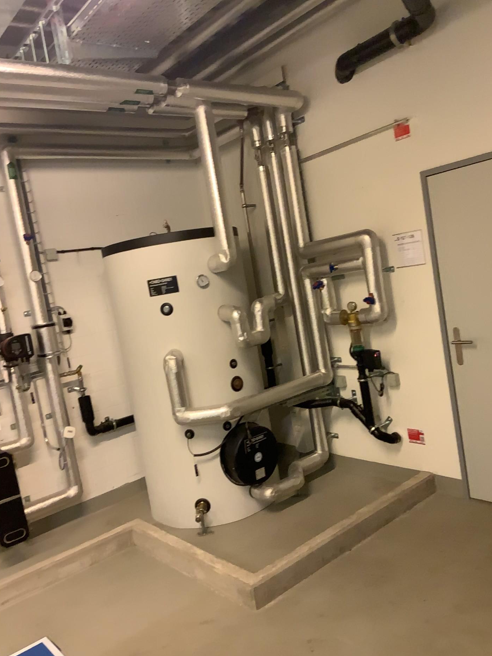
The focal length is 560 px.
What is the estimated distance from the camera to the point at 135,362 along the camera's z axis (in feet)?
12.4

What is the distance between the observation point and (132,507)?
4.27 meters

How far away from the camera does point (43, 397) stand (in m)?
4.04

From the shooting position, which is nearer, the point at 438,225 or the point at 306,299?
the point at 438,225

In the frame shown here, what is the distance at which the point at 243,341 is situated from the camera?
3.81 metres

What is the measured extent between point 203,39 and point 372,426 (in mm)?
2773

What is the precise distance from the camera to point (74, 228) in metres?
4.36

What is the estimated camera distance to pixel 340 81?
3.52 meters

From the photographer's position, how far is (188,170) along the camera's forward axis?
195 inches

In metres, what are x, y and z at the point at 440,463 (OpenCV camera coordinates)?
(1.28, 0.88, 3.68)

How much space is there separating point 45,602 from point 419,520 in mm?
2168

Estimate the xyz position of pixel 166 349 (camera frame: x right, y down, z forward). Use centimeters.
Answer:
(-51, 14, 364)

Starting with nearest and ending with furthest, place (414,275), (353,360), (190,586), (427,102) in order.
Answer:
(190,586)
(427,102)
(414,275)
(353,360)

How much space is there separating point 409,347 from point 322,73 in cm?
193

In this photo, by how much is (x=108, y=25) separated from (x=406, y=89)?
5.68 ft

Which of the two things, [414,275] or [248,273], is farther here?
[248,273]

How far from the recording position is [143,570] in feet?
10.7

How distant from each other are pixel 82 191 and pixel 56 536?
2.55 meters

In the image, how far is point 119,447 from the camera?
454 centimetres

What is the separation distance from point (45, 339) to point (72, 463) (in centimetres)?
97

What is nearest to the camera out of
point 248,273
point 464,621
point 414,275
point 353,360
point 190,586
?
point 464,621

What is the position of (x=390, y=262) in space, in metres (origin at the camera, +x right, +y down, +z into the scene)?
(0.93, -0.42, 3.62)

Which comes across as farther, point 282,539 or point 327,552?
point 282,539
